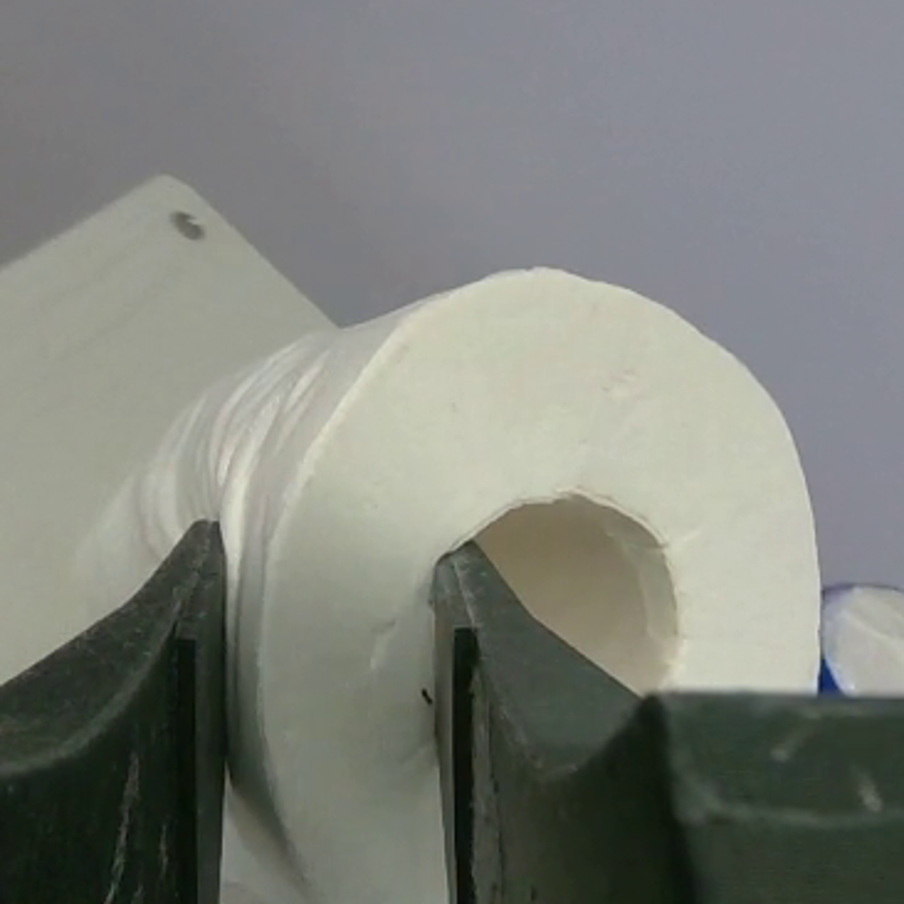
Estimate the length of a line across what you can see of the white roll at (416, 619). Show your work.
Actual span ≈ 9.6 cm
Endpoints: (233, 777), (726, 354)
Span in the image = √((726 − 233)² + (777 − 354)²) = 650 px
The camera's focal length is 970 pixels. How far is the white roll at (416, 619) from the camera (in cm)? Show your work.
Depth = focal length × actual span ÷ span in the image = 970 × 9.6 ÷ 650 = 14.3 cm
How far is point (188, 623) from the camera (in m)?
0.107
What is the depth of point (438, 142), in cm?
35.5
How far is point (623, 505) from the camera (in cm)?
14.4
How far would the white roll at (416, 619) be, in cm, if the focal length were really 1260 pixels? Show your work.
Depth = focal length × actual span ÷ span in the image = 1260 × 9.6 ÷ 650 = 18.6 cm
